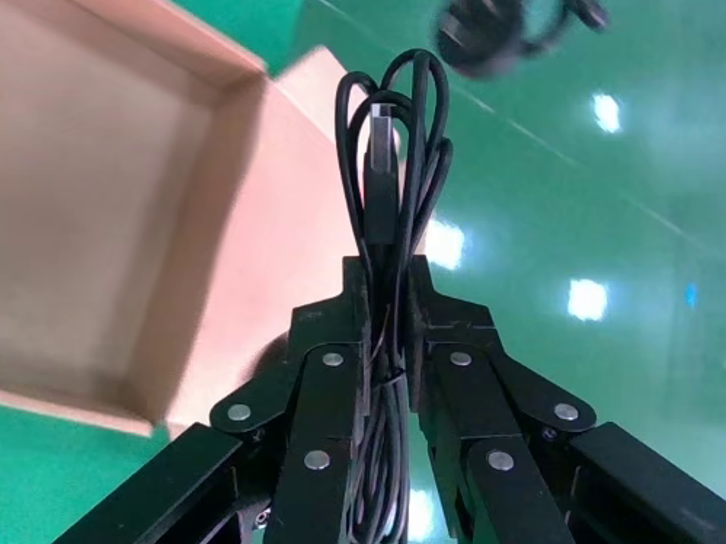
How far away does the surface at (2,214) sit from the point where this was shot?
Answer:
Roughly 356 millimetres.
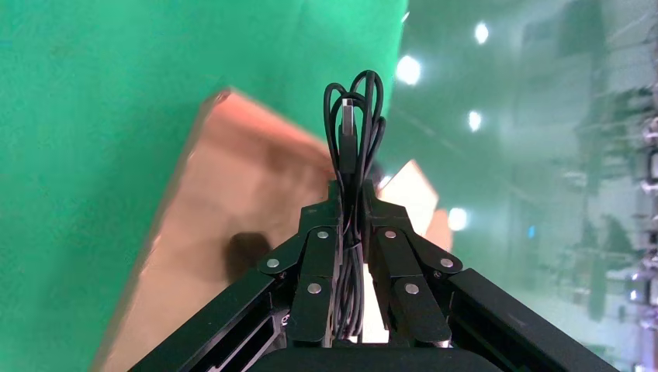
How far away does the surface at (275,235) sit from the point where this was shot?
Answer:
Roughly 329 millimetres.
